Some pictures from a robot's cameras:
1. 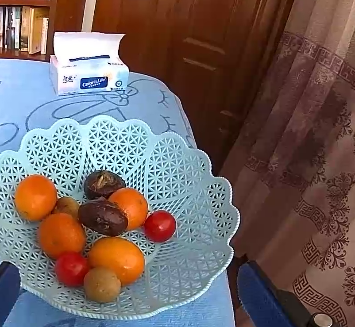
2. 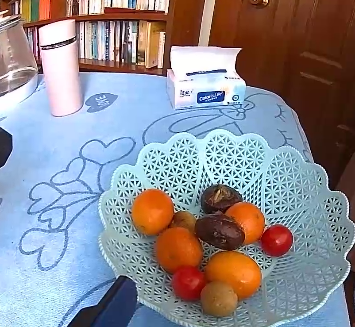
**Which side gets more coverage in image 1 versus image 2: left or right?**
right

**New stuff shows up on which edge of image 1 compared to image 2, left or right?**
right

